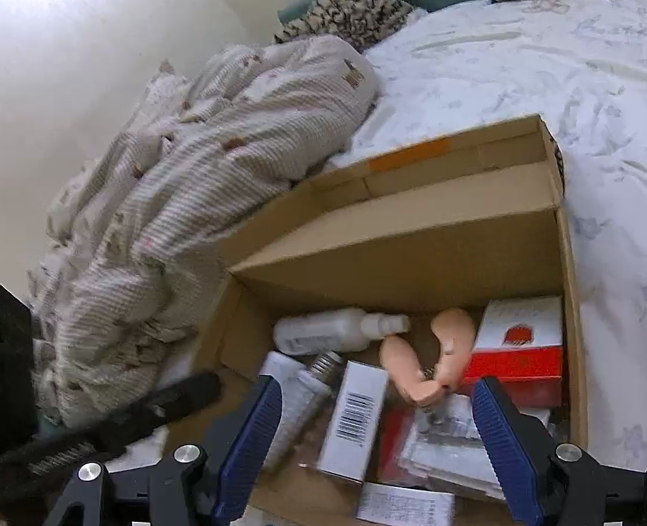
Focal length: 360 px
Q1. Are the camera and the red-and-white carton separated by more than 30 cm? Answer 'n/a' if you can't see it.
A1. no

